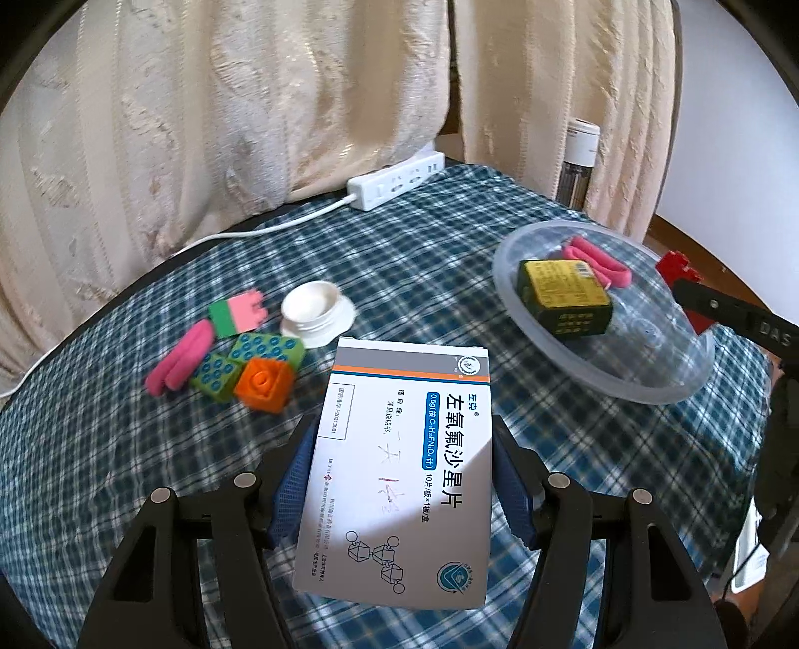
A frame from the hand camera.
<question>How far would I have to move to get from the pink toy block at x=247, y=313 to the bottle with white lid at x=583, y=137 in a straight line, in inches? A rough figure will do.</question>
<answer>26 inches</answer>
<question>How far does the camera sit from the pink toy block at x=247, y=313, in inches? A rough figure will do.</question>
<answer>9 inches</answer>
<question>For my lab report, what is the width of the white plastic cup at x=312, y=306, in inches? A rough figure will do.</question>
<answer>2 inches</answer>
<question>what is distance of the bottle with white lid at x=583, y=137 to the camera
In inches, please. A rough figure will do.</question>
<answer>18 inches</answer>
